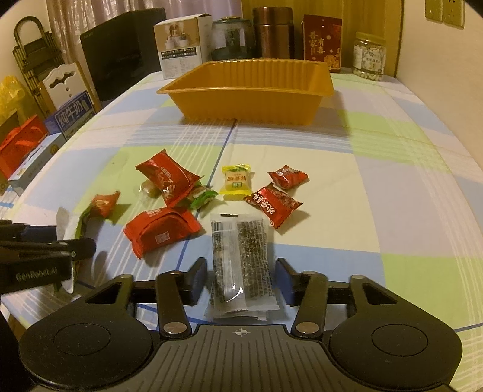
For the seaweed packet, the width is 4 cm.
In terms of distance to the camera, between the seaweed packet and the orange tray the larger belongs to the orange tray.
